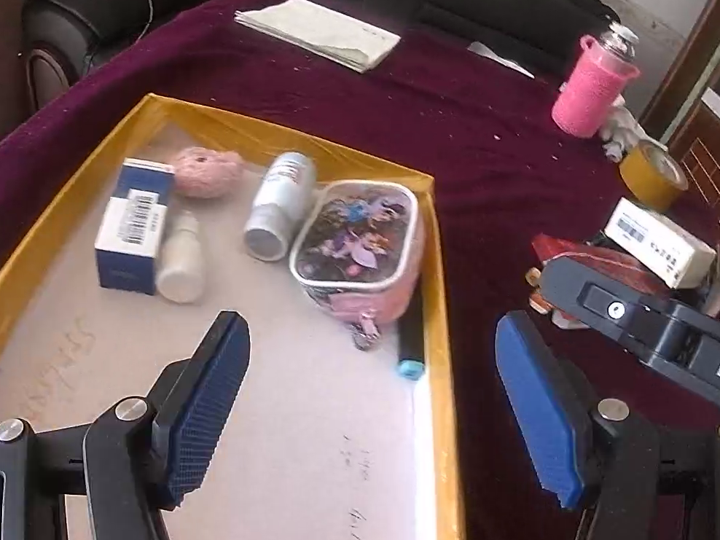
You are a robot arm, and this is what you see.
Relative to the white carton at x=659, y=245, how far left/right, up/down and forward/back is the yellow-rimmed tray at x=3, y=296, using the camera's directions?
Answer:
Left: 0.435 m / down: 0.006 m / back: 0.189 m.
would the pink cartoon pouch travel farther from the camera or closer to it on its way to the maroon cloth at x=476, y=122?
Answer:
Farther.
If the grey-white cylinder bottle at x=278, y=205 stays put, which way does the pink-sleeved bottle at x=593, y=89 go to reach it, right or left?
Answer:
Left.
Would a person carrying the maroon cloth at x=476, y=122 over to the pink cartoon pouch have to move it toward the right or the left side of the photo?
Answer:
Left.
Is a gripper opening of 0.016 m wide enough to fit around the grey-white cylinder bottle at x=278, y=205?
Answer:
No.
To head to the yellow-rimmed tray at x=3, y=296, should the maroon cloth at x=476, y=122 move down or up in the image?
Answer:
Down.
